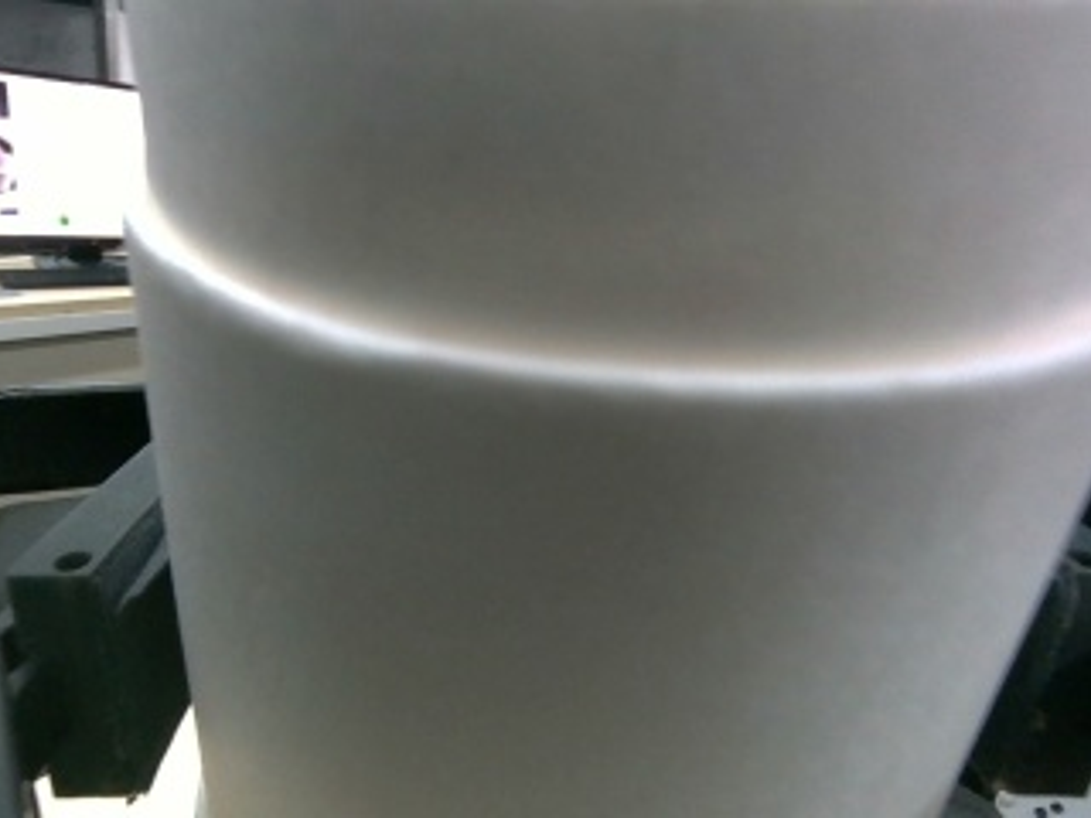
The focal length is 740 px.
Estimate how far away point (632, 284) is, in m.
0.04
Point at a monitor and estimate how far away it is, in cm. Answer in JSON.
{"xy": [28, 134], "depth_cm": 156.8}
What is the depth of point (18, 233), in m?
1.62
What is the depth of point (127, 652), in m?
0.07
